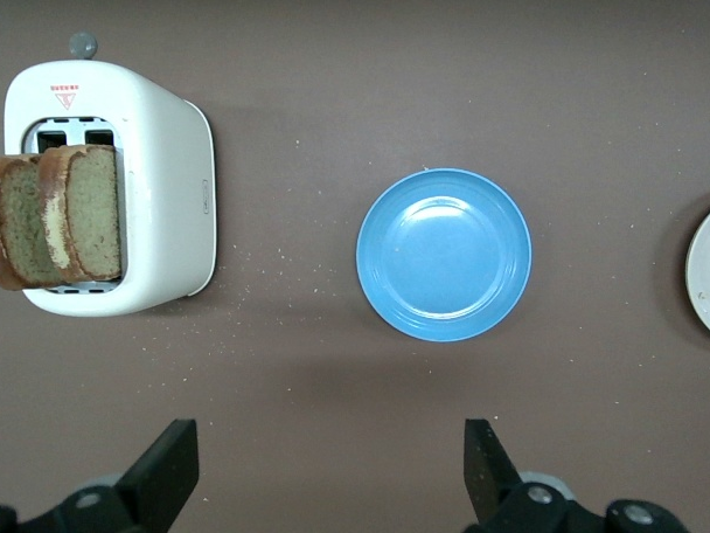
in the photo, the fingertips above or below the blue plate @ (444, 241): Below.
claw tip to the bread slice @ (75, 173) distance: 11.0 in.
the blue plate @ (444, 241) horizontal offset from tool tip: Right 4.2 in.
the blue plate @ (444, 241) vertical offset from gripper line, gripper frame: Up 1.9 in.
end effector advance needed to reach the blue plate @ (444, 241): 14.7 in.
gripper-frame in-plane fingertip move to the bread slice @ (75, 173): Left 7.7 in, up 4.3 in.
